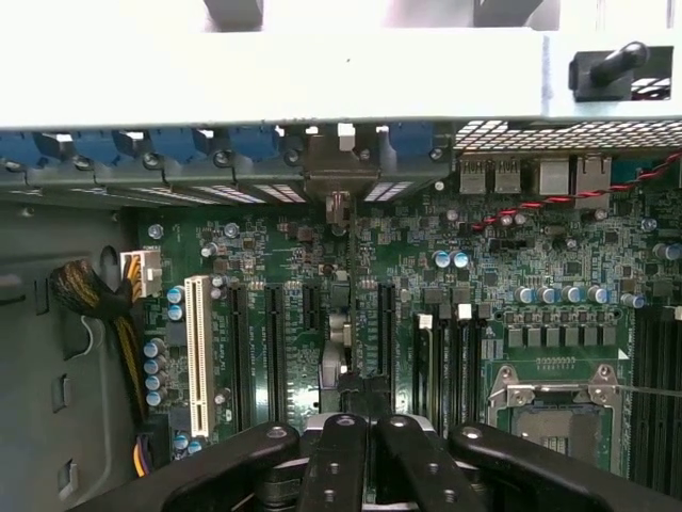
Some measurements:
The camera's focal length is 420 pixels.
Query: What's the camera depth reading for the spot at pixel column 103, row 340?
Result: The spot at pixel column 103, row 340 sits about 20.6 centimeters away.
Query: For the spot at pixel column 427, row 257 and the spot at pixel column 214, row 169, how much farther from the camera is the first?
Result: By about 11.0 centimeters.
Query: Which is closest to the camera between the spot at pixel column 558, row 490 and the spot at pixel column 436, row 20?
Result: I'd say the spot at pixel column 558, row 490.
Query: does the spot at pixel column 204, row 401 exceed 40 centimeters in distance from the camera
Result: nope
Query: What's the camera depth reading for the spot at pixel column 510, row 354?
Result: Estimated at 23.3 centimeters.
